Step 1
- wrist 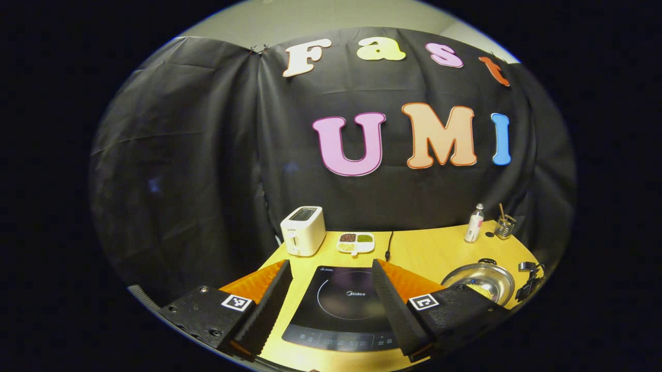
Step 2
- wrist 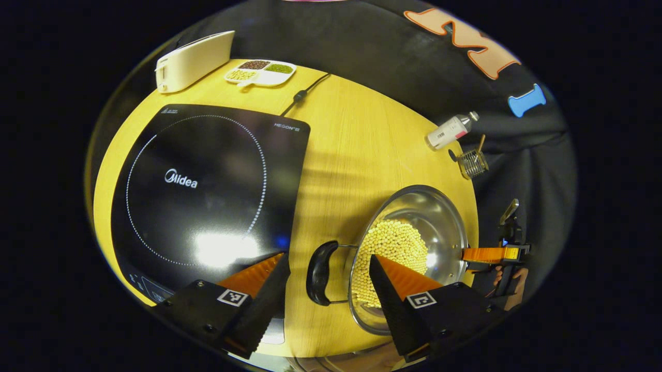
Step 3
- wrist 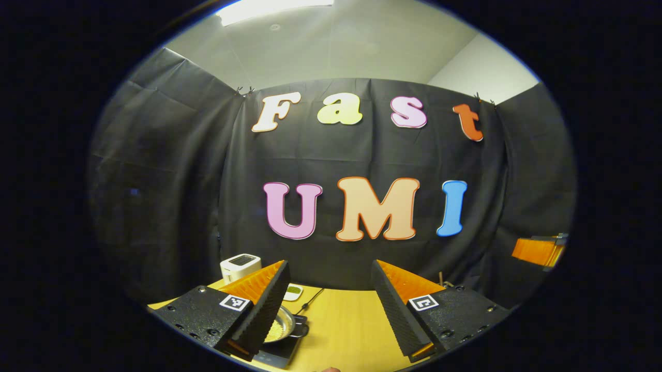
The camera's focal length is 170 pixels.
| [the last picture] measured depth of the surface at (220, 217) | 82 cm |
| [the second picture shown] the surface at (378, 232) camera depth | 23 cm |
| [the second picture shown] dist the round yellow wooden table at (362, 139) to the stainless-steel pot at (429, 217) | 21 cm |
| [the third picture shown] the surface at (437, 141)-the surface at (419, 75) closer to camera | the surface at (437, 141) |
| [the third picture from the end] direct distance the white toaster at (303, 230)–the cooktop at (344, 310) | 34 cm |
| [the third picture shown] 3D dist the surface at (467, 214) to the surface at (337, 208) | 74 cm |
